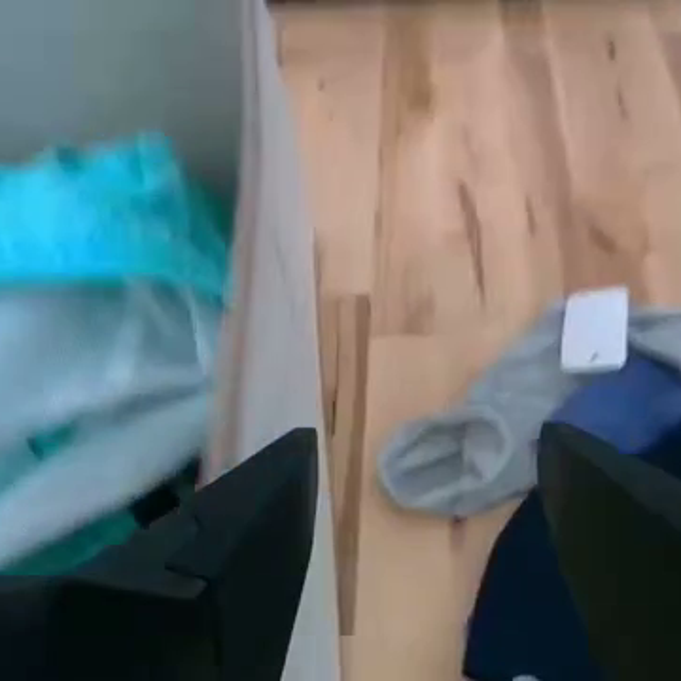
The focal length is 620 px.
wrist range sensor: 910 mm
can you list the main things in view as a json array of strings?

["wooden floor", "container with fabric inside", "clothing on the floor", "small flat rectangular tag", "gripper jaws"]

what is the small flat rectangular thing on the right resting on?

it's resting on the clothing that's lying on the floor.

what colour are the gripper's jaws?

the gripper's jaws are black.

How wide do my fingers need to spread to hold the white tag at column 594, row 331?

0.034 m

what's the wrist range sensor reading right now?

the wrist range sensor reads 910 mm.

